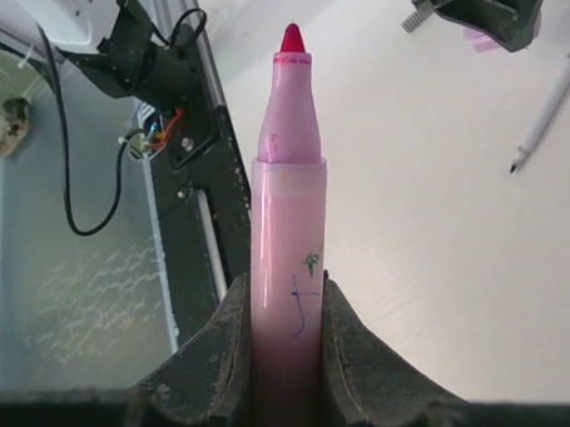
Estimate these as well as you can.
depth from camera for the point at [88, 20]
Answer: Approximately 0.484 metres.
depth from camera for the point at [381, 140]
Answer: Approximately 0.438 metres.
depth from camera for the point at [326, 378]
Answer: Approximately 0.087 metres.
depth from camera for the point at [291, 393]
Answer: Approximately 0.103 metres.
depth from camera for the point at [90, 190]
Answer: Approximately 0.709 metres.
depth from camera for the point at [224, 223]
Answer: Approximately 0.526 metres.
